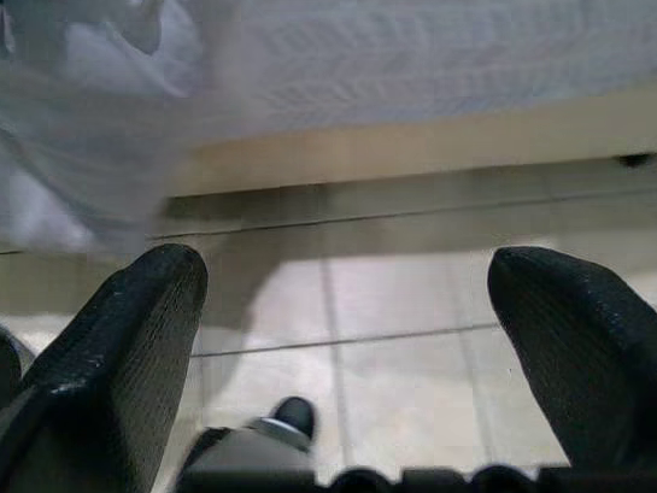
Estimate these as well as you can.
1. Depth check: which is nearer the camera, the spot at (591, 279) or the spot at (252, 19)?
the spot at (591, 279)
2. By what amount is the spot at (311, 303) deeper than the spot at (604, 0)? A rough figure will do.
approximately 299 mm
3. Please tell me the depth of the spot at (644, 63) as seen from the camera. A rough figure will do.
approximately 460 mm
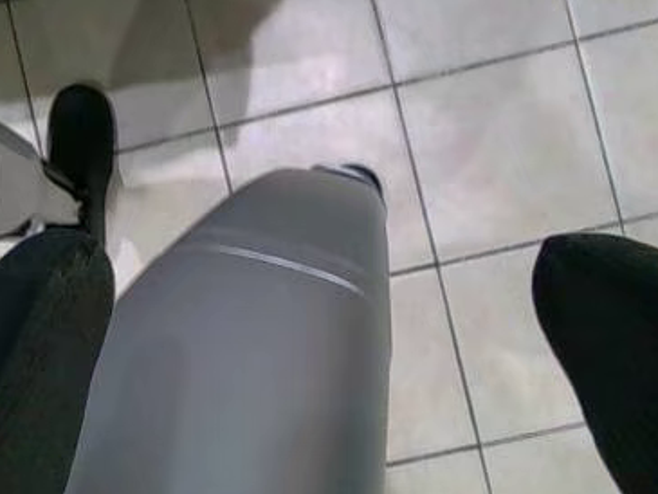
4. Depth check: which is nearer the camera, the spot at (547, 92) or the spot at (586, 366)?
the spot at (586, 366)
5. By what amount is the spot at (637, 87) deeper than the spot at (601, 439)? A rough figure will do.
approximately 589 mm
6. Please tell me the depth of the spot at (74, 282) as seen from the camera. A rough figure will do.
approximately 86 mm
